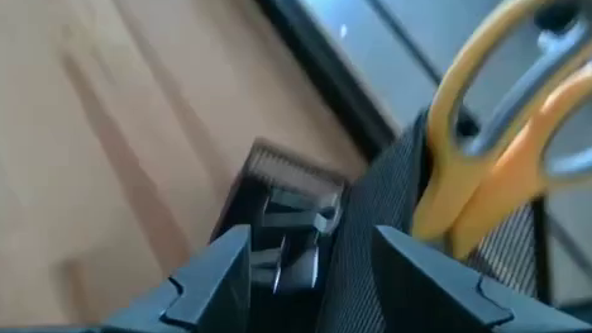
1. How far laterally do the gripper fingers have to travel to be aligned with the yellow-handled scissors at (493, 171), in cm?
6.2 centimetres to the right
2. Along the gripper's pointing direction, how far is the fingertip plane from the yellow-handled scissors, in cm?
around 3.4 centimetres
